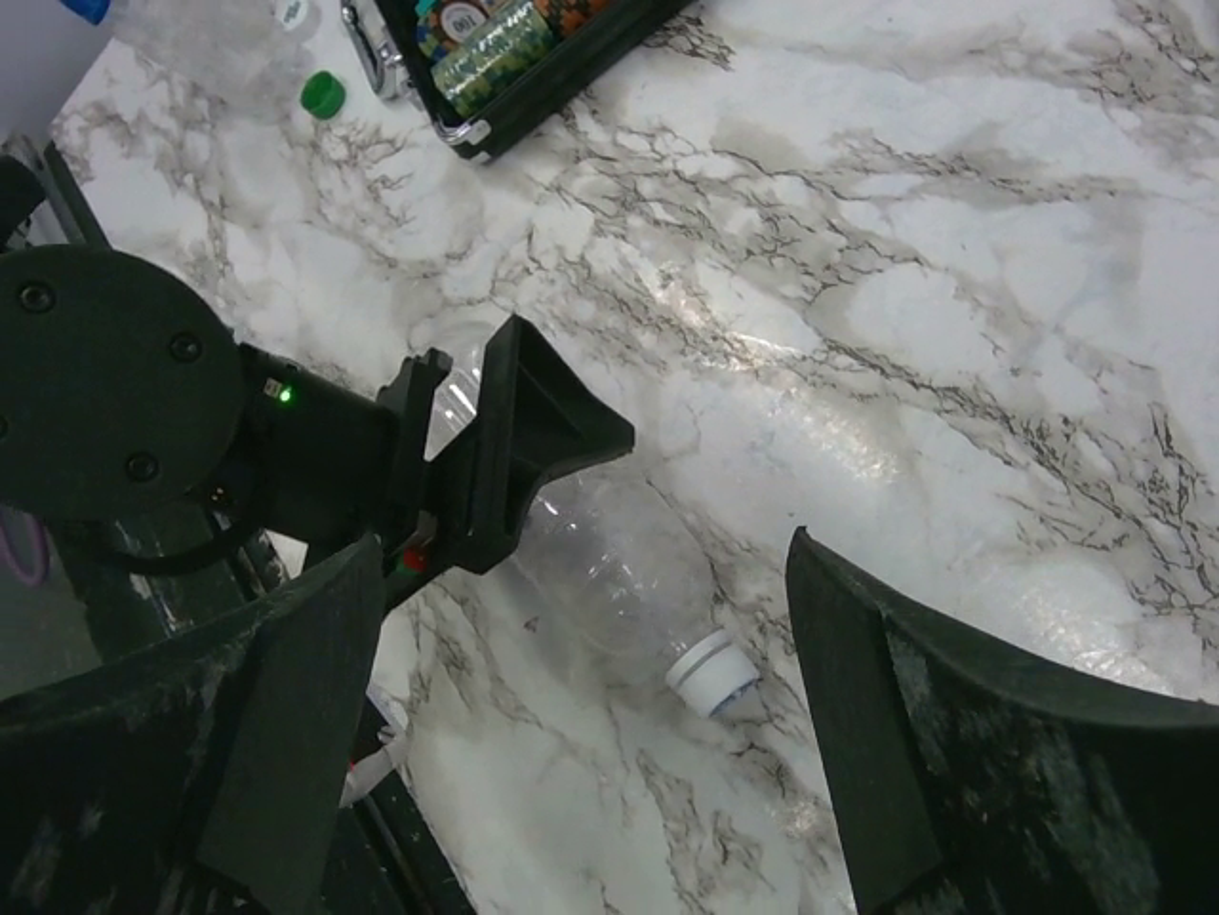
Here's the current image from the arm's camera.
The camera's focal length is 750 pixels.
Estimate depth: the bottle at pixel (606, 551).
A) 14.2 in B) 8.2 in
A
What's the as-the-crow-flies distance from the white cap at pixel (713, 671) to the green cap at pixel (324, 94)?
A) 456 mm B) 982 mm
A
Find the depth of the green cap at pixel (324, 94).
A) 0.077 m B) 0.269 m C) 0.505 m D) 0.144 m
C
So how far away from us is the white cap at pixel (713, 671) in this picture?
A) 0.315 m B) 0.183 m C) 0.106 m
A
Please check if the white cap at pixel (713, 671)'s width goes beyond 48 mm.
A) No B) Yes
A
